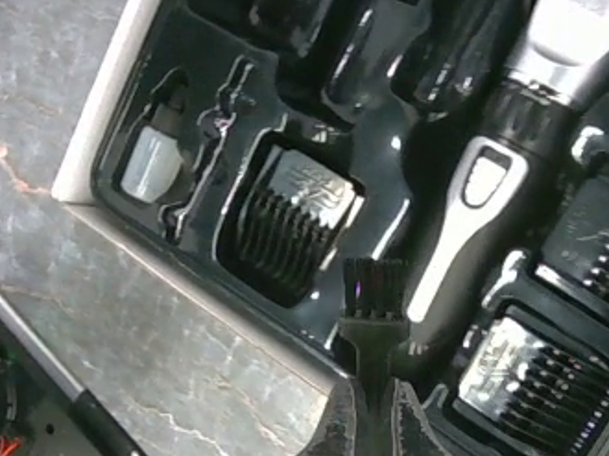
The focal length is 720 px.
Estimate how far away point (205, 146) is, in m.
0.307
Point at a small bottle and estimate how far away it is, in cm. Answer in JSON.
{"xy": [155, 161], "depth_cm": 31.6}
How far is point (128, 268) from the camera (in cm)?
39.1
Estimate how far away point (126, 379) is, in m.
0.395
